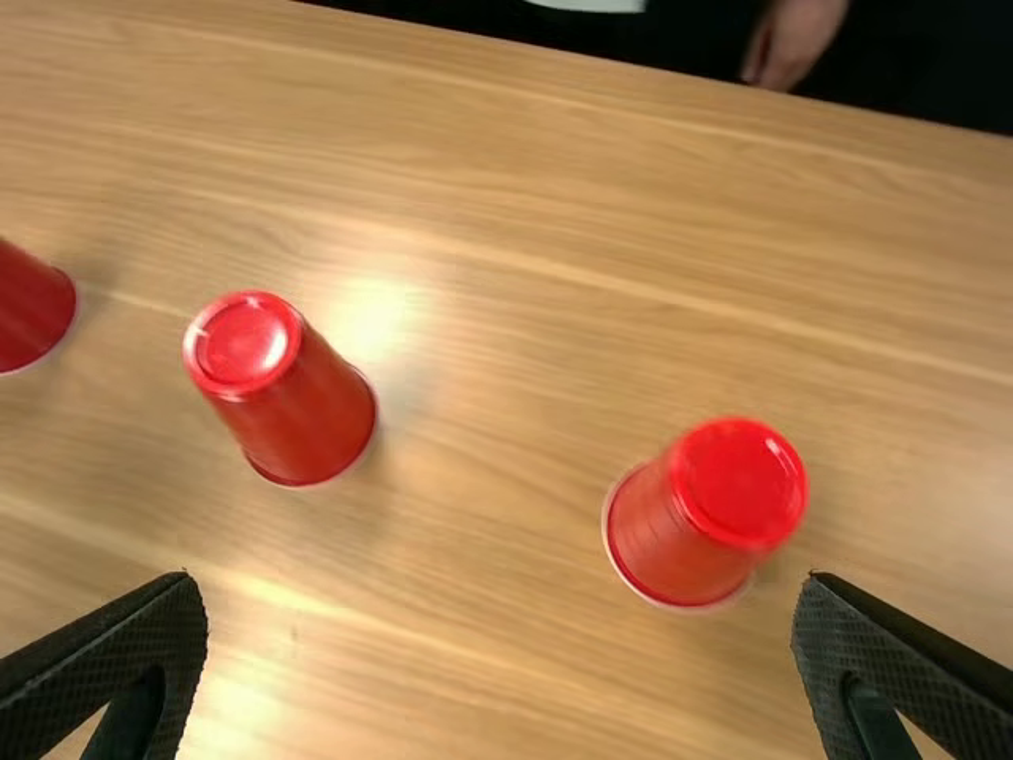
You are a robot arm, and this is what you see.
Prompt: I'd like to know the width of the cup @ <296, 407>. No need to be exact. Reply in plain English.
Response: My estimate is 3 inches.

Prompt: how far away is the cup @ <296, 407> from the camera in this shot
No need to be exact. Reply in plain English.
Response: Roughly 13 inches from the viewpoint.

